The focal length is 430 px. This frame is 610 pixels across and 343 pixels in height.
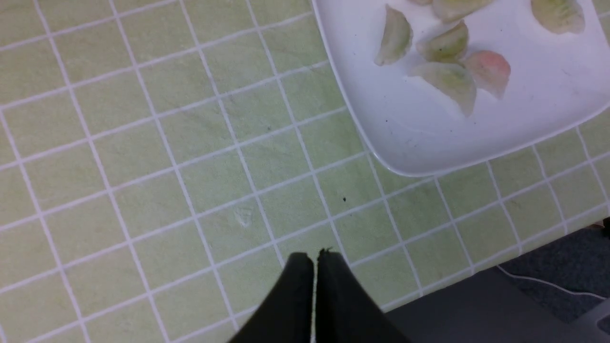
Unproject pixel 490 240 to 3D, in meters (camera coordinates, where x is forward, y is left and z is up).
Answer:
(0.358, -0.152, -0.053)

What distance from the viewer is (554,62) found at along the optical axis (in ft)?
1.227

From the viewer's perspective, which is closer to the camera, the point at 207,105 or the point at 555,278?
the point at 207,105

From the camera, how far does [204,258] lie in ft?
1.036

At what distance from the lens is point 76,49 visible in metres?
0.311

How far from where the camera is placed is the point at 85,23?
0.313 m

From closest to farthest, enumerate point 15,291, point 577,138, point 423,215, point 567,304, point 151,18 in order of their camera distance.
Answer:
point 15,291
point 151,18
point 423,215
point 577,138
point 567,304

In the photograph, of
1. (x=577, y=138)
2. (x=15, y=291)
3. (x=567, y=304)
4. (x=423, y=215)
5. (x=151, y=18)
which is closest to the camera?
(x=15, y=291)

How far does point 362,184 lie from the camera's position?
0.342 m

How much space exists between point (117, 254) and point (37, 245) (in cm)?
5.2

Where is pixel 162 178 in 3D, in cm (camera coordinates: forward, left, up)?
(31.5, 10.5, -0.1)

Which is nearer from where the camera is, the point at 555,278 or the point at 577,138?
the point at 577,138

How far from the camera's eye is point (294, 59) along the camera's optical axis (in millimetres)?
339

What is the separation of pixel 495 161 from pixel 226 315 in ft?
0.825

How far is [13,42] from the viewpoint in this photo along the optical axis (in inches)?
11.94

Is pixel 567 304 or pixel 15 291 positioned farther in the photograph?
pixel 567 304

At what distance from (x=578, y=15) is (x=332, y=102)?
0.737 ft

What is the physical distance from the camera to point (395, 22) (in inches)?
13.41

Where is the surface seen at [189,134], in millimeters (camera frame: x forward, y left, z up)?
(321, 87, 32)

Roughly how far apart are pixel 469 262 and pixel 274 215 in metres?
0.165

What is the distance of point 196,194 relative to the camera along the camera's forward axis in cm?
31.8

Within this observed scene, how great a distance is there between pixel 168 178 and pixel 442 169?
0.206 m

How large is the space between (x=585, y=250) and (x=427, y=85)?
116.6cm
